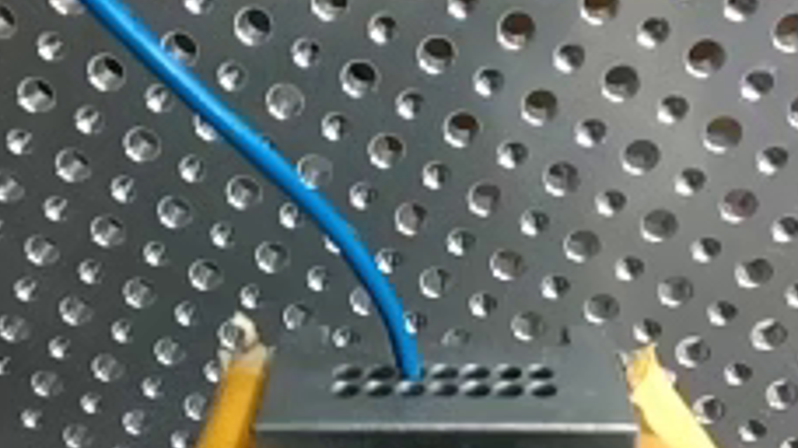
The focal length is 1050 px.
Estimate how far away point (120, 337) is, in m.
0.301
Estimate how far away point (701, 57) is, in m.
0.257
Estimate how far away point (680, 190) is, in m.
0.266
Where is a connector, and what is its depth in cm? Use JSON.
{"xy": [446, 435], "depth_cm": 11.1}
